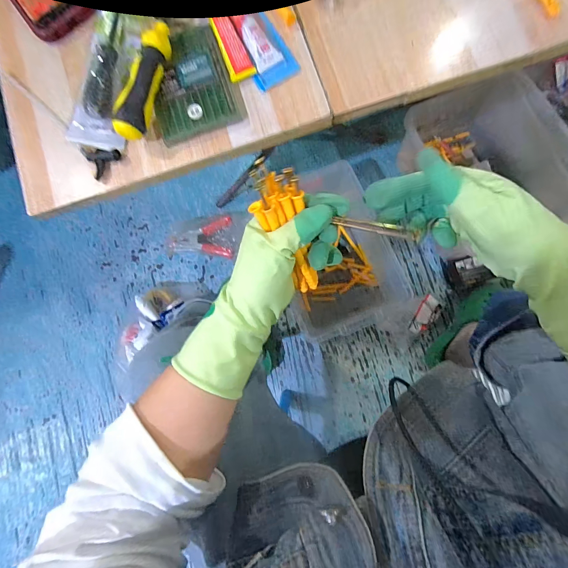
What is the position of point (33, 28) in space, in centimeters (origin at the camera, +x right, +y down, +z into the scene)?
(-27.9, -28.4, 33.8)

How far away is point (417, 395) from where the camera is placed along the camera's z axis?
34.0 cm

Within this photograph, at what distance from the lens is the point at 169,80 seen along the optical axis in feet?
1.046

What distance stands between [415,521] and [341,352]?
0.565 m

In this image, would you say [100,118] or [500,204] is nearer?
[500,204]

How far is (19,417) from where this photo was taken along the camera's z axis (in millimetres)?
812

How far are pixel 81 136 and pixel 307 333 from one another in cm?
57.7

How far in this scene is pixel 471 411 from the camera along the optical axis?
1.039ft

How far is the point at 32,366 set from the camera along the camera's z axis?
818mm

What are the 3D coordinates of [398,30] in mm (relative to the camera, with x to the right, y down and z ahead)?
(122, -269, 323)

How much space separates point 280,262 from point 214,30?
0.268 meters

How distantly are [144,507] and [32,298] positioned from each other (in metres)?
0.861

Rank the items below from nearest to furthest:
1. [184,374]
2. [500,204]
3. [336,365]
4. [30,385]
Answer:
1. [500,204]
2. [184,374]
3. [336,365]
4. [30,385]

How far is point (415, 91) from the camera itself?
0.313 m

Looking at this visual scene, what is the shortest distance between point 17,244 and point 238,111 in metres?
0.877

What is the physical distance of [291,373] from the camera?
74.7 centimetres

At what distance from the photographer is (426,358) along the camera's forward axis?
704 mm

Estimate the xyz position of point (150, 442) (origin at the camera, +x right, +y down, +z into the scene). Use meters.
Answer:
(-0.101, 0.120, 0.230)

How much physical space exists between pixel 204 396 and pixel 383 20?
0.418 m

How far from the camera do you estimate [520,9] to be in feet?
1.037

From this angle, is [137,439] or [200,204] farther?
[200,204]

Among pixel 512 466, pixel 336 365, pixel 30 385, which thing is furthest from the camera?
pixel 30 385

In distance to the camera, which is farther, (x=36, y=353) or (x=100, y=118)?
(x=36, y=353)
